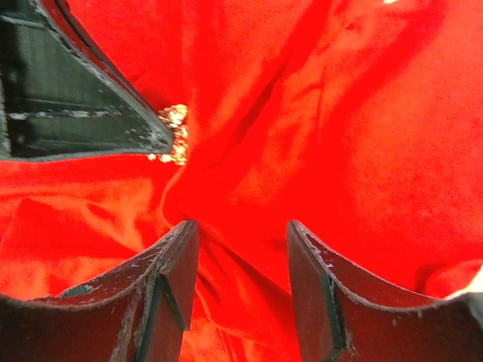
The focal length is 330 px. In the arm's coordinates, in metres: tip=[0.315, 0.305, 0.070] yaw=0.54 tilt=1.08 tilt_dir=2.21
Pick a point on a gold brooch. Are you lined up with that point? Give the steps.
Gold brooch: pixel (172, 115)
Spot straight below the gripper: (254, 232)
Offset right in the image ≈ -0.045 m
Offset up in the image ≈ 0.068 m
Image right, in the arm's axes = (cos(yaw), sin(yaw)) = (cos(0.54), sin(0.54)) = (0.858, 0.514)
Image up, in the arm's axes = (-sin(yaw), cos(yaw)) = (-0.514, 0.858)
Move = offset right × image right + offset up × image up = -0.045 × (0.858, 0.514) + 0.068 × (-0.514, 0.858) = (-0.074, 0.035) m
Goal = tip + move = (0.315, 0.305) + (-0.074, 0.035) = (0.241, 0.340) m
Length of the move = √((-0.074)² + 0.035²) = 0.082 m
Lined up (within 0.02 m)? 0.082 ≥ 0.02, so no
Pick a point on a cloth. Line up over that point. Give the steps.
Cloth: pixel (379, 109)
Spot straight below the gripper: (254, 232)
Offset right in the image ≈ 0.075 m
Offset up in the image ≈ 0.073 m
Image right, in the arm's axes = (cos(yaw), sin(yaw)) = (cos(0.54), sin(0.54)) = (0.858, 0.514)
Image up, in the arm's axes = (-sin(yaw), cos(yaw)) = (-0.514, 0.858)
Move = offset right × image right + offset up × image up = 0.075 × (0.858, 0.514) + 0.073 × (-0.514, 0.858) = (0.027, 0.101) m
Goal = tip + move = (0.315, 0.305) + (0.027, 0.101) = (0.342, 0.406) m
Length of the move = √(0.027² + 0.101²) = 0.105 m
Lined up to begin with (within 0.02 m)? 0.105 ≥ 0.02, so no
